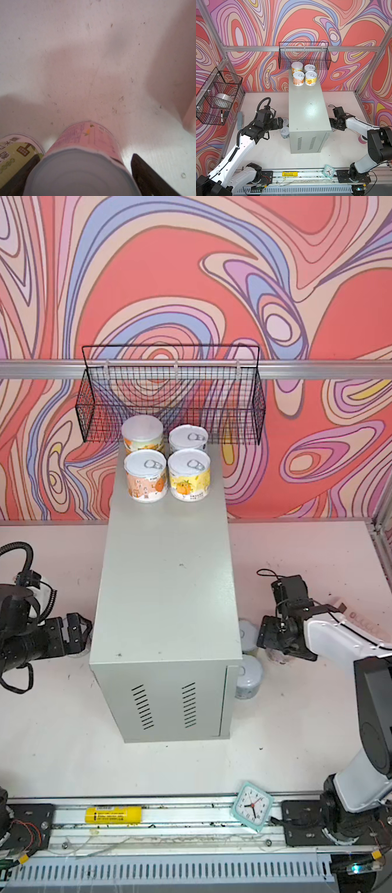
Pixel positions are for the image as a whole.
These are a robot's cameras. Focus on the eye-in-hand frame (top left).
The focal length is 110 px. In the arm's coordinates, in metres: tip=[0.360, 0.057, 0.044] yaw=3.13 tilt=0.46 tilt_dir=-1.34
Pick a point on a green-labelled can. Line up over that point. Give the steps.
Green-labelled can: pixel (6, 156)
Going straight down, the gripper lands at: (86, 143)
Gap right in the image ≈ -0.066 m
Gap up in the image ≈ 0.003 m
Image right, in the arm's axes = (cos(yaw), sin(yaw)) = (cos(3.13), sin(3.13)) = (-1.000, 0.012)
Image up, in the arm's axes = (-sin(yaw), cos(yaw)) = (-0.012, -1.000)
Move = gap right × image right + gap up × image up = -0.066 × (-1.000, 0.012) + 0.003 × (-0.012, -1.000) = (0.066, -0.004) m
Goal = tip + move = (0.360, 0.057) + (0.066, -0.004) = (0.426, 0.053) m
Distance to move = √(0.066² + (-0.004)²) = 0.066 m
Lined up before the move (within 0.02 m)? 0.066 ≥ 0.02, so no
